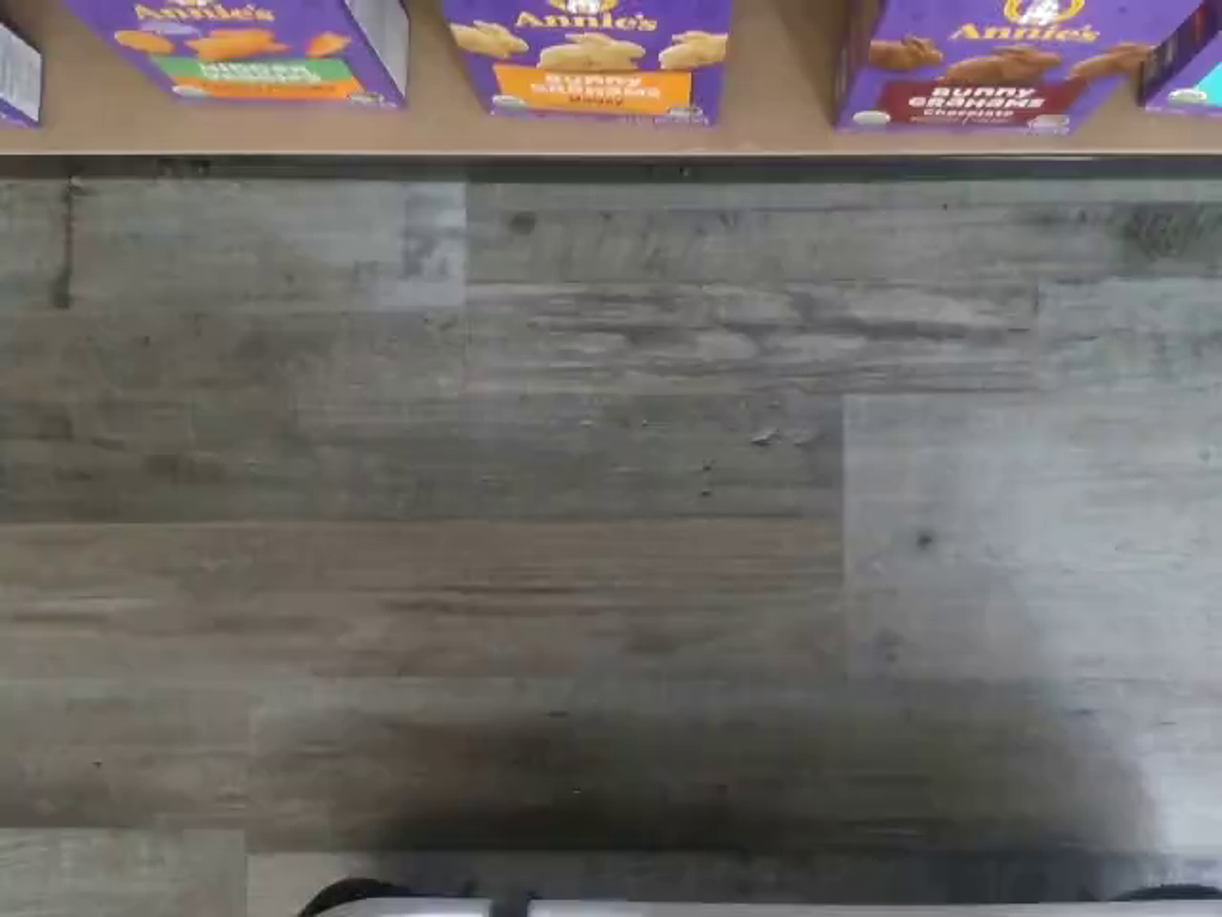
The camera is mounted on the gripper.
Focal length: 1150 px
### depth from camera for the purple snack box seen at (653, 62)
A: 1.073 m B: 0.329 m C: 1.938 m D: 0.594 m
D

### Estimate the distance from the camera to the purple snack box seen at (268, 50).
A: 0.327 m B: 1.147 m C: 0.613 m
C

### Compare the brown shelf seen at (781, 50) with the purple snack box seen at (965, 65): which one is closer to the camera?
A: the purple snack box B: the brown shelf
A

